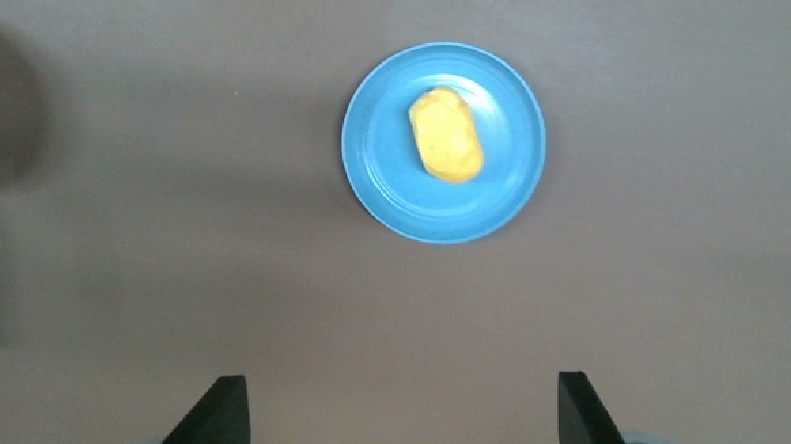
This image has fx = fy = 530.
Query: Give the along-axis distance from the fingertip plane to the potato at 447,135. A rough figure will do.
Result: About 33cm
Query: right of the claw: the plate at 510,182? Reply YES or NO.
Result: YES
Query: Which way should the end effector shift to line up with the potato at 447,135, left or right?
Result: Right
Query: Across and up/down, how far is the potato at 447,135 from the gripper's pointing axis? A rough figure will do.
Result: 2cm right, 7cm up
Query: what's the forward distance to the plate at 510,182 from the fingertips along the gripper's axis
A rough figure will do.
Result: About 37cm
